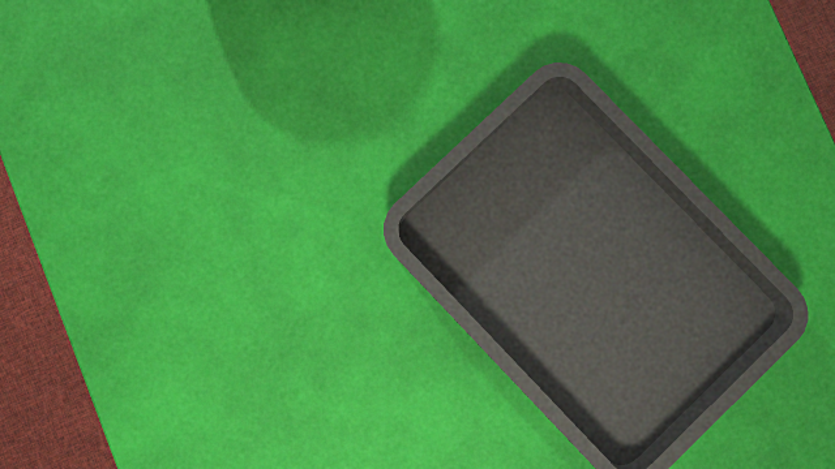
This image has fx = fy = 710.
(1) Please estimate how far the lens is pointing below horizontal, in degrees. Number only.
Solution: 86
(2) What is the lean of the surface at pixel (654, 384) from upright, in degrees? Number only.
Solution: 90
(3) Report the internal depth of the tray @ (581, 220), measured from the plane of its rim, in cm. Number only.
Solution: 2
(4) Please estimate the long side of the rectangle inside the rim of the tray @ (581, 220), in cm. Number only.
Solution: 21
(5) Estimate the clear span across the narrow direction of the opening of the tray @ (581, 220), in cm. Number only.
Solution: 14
